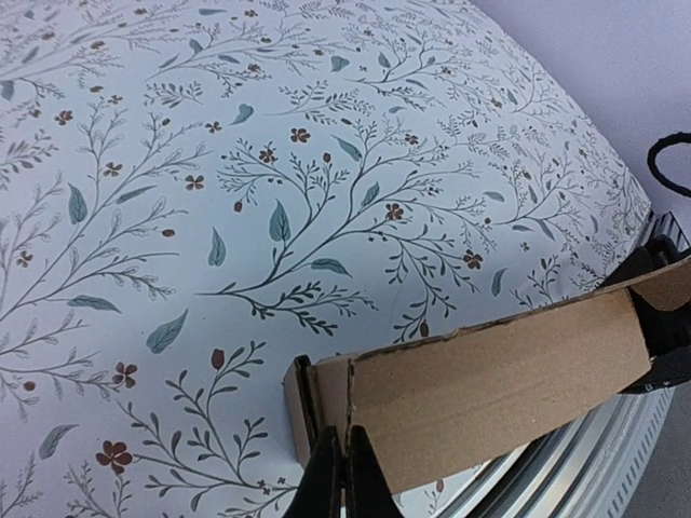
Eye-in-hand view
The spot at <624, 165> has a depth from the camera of 0.495 m.
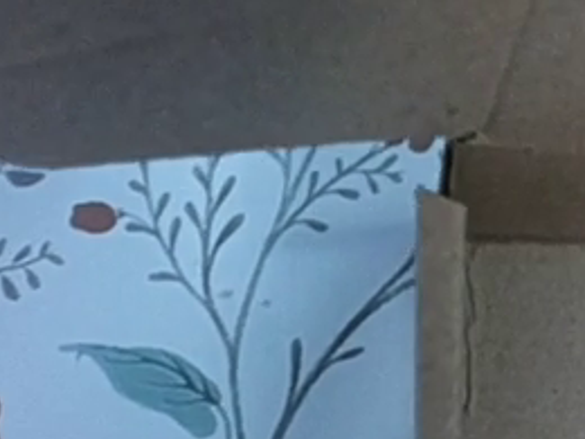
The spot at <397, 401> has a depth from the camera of 0.130 m.
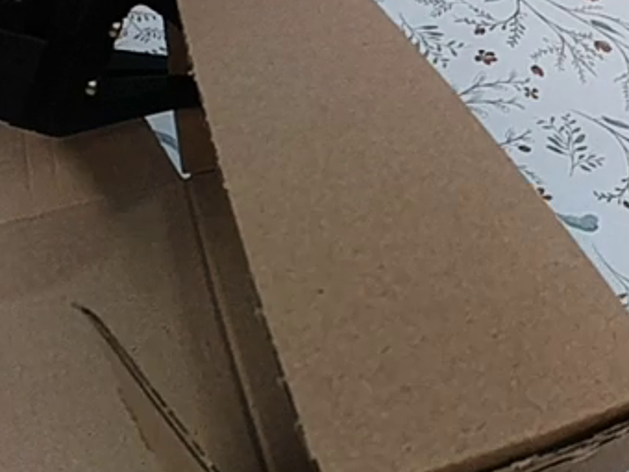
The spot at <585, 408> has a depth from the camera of 0.067 m.
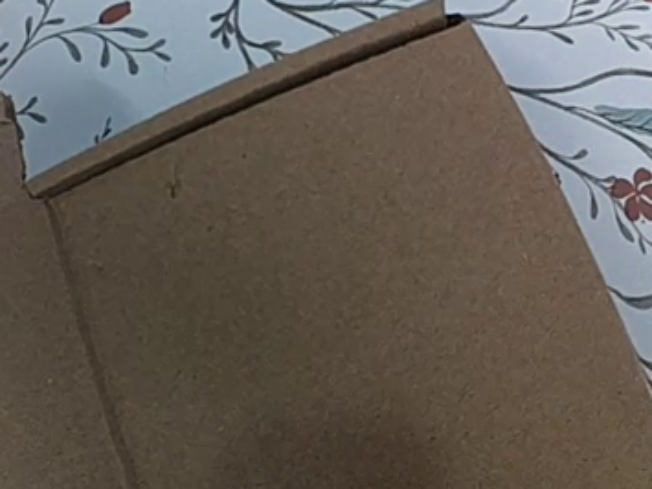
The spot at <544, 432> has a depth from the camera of 0.095 m.
